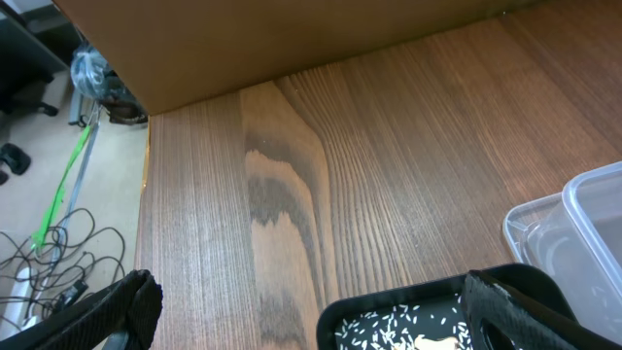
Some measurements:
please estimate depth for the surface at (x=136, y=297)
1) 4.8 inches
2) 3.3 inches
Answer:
2
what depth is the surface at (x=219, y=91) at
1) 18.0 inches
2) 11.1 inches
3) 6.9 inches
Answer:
1
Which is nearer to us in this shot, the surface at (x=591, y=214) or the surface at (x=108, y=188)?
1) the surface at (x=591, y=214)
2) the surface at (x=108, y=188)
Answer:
1
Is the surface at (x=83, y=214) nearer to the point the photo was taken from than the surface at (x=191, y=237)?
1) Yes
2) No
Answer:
2
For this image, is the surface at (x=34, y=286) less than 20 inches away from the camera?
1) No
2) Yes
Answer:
1
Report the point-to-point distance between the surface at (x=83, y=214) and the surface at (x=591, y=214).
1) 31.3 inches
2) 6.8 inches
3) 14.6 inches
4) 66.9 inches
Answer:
4
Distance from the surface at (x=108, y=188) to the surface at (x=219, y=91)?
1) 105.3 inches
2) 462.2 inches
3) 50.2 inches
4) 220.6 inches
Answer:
3
